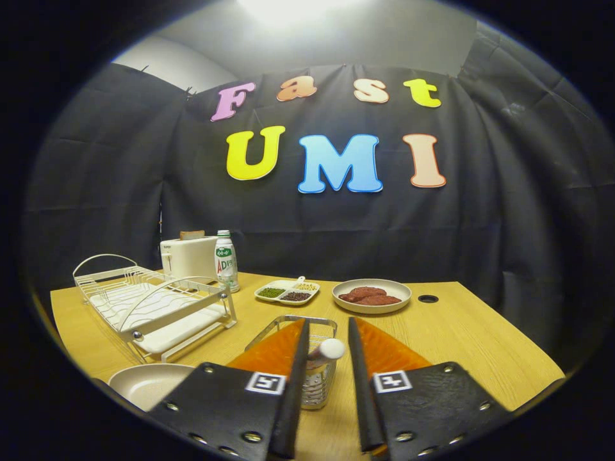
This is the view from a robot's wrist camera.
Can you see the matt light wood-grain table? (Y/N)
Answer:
Y
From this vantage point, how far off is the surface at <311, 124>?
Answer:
0.839 m
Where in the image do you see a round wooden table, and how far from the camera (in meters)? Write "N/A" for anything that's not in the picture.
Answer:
N/A
